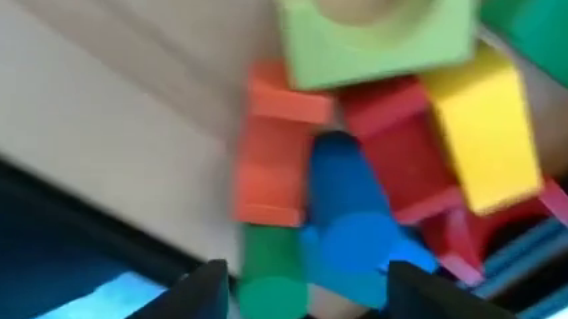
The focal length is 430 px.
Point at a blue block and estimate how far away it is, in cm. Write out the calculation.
Location: (350, 214)
Edges: (310, 217), (381, 188)
Span in the image = sqrt((381 - 310)^2 + (217 - 188)^2) = 77 px
Physical span: about 3.3 cm
Distance from the camera = focal length * physical span / span in the image = 430 * 3.3 / 77 = 18.4 cm
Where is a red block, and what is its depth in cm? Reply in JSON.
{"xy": [456, 231], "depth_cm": 20.6}
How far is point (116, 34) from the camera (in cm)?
16.4
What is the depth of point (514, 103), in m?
0.15
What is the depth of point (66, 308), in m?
0.26
